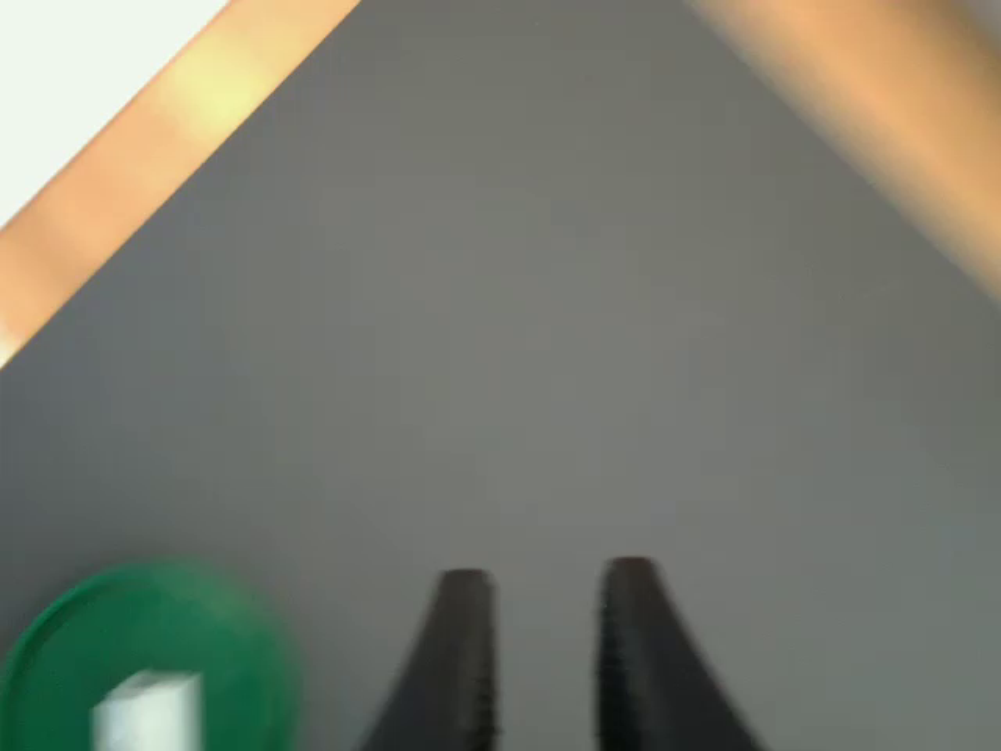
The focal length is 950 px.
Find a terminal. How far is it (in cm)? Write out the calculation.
Location: (147, 706)
Edges: (93, 710), (202, 710)
Size in the image = 202 - 93 = 109 px
Physical size ≈ 3.1 cm
Distance = focal length × physical size / size in the image = 950 × 3.1 / 109 = 27.0 cm
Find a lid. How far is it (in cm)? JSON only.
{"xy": [86, 632], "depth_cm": 28.3}
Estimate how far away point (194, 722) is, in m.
0.284
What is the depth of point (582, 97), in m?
0.316
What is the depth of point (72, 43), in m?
0.304
